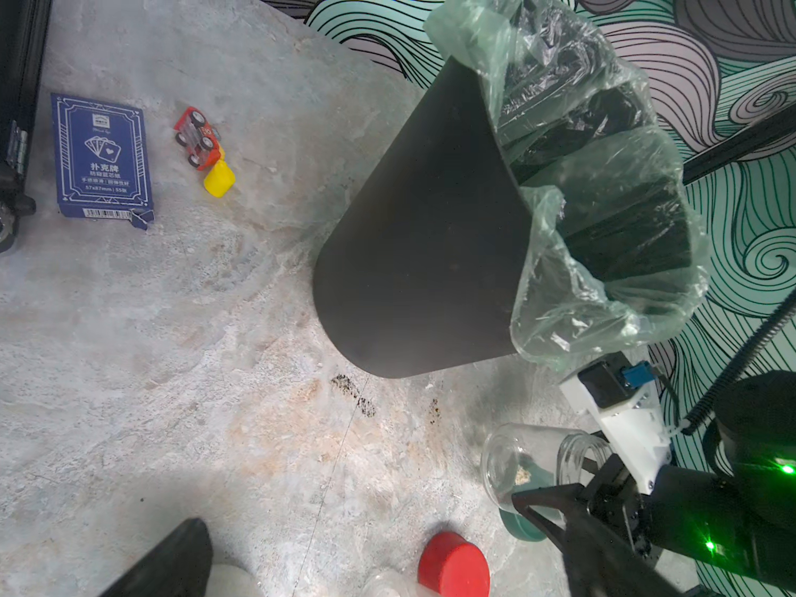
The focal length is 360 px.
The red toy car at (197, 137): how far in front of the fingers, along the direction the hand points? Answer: 29.7 cm
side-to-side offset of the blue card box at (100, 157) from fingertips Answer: 22.5 cm left
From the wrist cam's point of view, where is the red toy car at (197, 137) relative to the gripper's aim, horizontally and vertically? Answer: 17.0 cm left, 8.4 cm up
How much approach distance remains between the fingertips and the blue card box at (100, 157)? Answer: 24.5 cm
